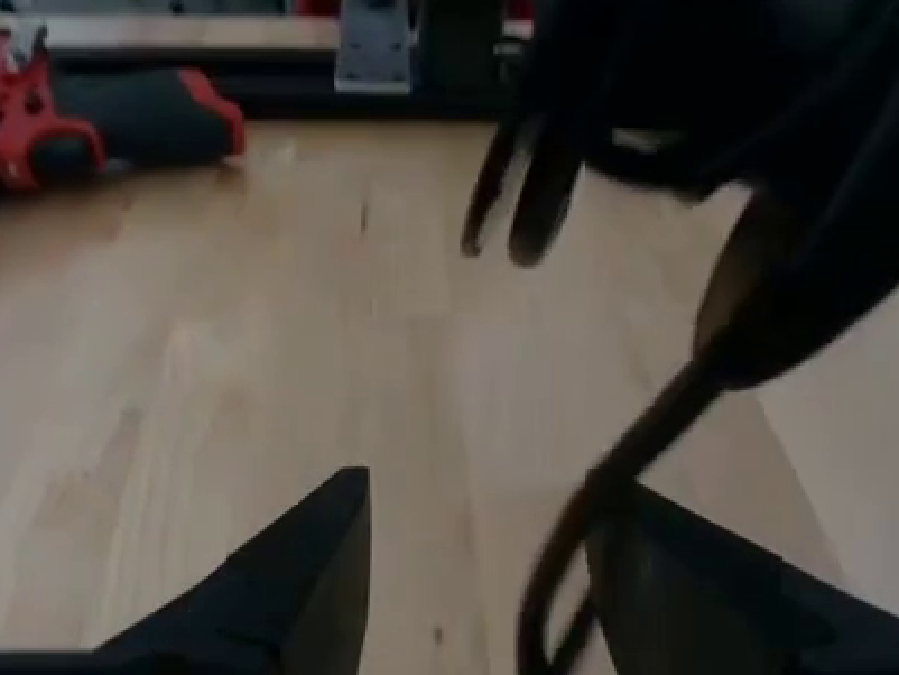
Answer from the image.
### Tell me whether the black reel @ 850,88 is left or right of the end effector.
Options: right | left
right

